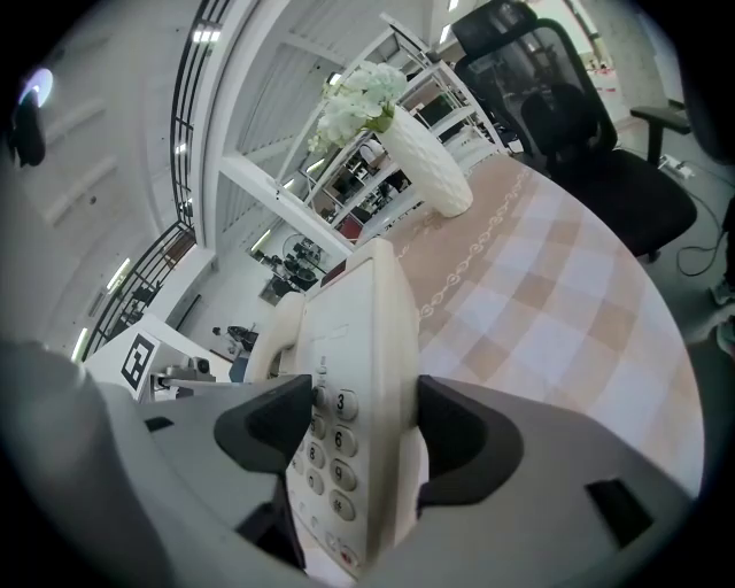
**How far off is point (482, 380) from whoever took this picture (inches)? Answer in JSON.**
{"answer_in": 4.4}

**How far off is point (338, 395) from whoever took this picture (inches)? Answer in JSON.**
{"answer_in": 3.2}

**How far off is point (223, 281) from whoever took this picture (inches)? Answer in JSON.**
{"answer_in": 149.2}

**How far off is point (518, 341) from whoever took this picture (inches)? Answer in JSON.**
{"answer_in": 4.2}

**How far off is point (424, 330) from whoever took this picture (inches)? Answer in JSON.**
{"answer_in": 7.5}

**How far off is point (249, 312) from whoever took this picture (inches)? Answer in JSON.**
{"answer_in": 160.9}

